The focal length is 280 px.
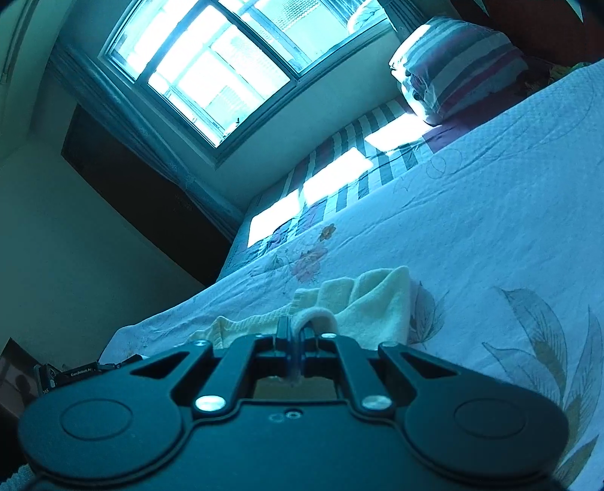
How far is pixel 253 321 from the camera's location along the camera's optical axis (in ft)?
1.149

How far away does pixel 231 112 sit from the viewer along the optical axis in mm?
1779

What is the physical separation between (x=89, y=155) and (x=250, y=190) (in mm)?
1651

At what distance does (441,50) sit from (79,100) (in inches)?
93.36

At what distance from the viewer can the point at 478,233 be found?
190 millimetres

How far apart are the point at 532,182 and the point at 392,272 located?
14.8 centimetres

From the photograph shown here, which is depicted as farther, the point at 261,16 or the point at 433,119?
the point at 261,16

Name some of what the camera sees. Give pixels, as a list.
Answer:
- window [211,72]

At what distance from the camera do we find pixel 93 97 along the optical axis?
1443 millimetres

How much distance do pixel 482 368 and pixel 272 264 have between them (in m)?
0.331

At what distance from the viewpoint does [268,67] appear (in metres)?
1.514

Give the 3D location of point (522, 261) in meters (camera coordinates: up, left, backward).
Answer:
(-0.002, -0.153, -0.147)

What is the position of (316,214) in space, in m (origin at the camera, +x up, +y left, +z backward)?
(0.175, -0.081, -1.128)

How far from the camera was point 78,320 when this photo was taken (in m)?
1.859

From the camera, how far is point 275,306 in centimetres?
34.8

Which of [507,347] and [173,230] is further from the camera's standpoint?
[173,230]

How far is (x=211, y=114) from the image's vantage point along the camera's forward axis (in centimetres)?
180.0

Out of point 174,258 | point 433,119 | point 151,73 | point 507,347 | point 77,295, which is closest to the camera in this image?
point 507,347
